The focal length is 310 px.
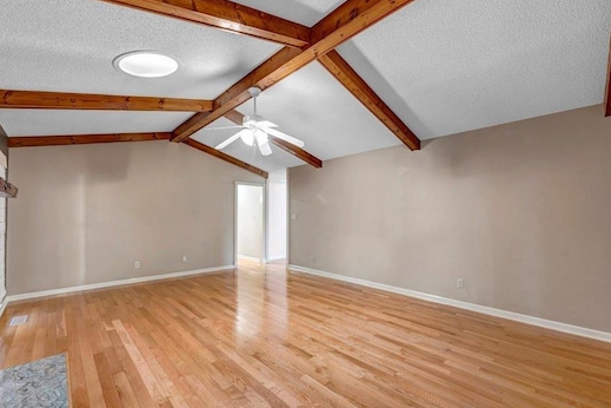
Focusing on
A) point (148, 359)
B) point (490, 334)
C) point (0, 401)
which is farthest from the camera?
point (490, 334)

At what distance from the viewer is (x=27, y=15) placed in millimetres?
2077

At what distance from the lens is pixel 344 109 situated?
173 inches

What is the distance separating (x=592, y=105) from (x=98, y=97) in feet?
17.9

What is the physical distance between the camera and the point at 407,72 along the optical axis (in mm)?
3378

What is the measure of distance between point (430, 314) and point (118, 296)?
4572 mm

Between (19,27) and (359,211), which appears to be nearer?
(19,27)

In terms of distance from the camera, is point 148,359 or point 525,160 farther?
point 525,160

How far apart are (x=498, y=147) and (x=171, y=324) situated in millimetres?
4565

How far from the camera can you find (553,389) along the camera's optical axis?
7.82ft

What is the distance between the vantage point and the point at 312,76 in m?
3.68

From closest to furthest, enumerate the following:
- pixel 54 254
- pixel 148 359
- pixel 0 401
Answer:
pixel 0 401
pixel 148 359
pixel 54 254

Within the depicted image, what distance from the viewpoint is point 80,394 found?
2.19 metres

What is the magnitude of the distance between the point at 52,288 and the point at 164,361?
11.7ft

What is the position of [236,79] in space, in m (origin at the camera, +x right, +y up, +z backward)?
(-0.84, 1.47, -3.75)

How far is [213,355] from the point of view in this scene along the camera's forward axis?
2.83 m

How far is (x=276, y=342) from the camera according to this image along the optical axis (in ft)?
10.3

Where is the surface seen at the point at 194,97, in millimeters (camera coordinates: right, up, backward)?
(-1493, 1425, -4193)

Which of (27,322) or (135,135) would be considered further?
(135,135)

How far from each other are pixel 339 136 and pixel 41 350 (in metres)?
4.67

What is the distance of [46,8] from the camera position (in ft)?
6.70

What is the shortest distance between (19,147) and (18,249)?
1.54 m

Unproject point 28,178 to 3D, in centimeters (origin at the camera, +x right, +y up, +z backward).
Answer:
(-428, 39, -469)
